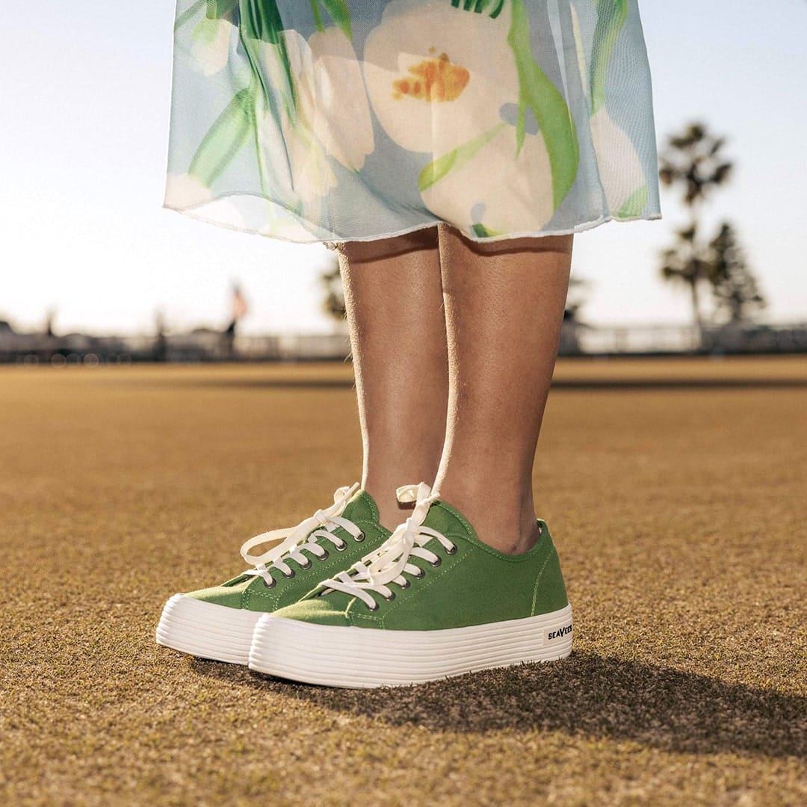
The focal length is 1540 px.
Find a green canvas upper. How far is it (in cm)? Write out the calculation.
Pixel: (450, 586)
Endpoints: (276, 615), (559, 566)
Span in the image = √((559 − 276)² + (615 − 566)²) = 287 px
Real span ≈ 22.8 cm
Depth = focal length × real span ÷ span in the image = 1540 × 22.8 ÷ 287 = 122.3 cm
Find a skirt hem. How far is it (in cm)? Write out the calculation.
Pixel: (416, 228)
Endpoints: (162, 208), (654, 220)
Span in the image = √((654 − 162)² + (220 − 208)²) = 492 px
Real span ≈ 39.3 cm
Depth = focal length × real span ÷ span in the image = 1540 × 39.3 ÷ 492 = 123.0 cm
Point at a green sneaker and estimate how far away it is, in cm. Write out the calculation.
Pixel: (421, 608)
Endpoints: (252, 645), (562, 579)
Span in the image = √((562 − 252)² + (645 − 579)²) = 317 px
Real span ≈ 24.8 cm
Depth = focal length × real span ÷ span in the image = 1540 × 24.8 ÷ 317 = 120.5 cm
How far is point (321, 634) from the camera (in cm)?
116.5
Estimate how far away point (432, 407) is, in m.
1.365
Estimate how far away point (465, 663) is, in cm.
119.8
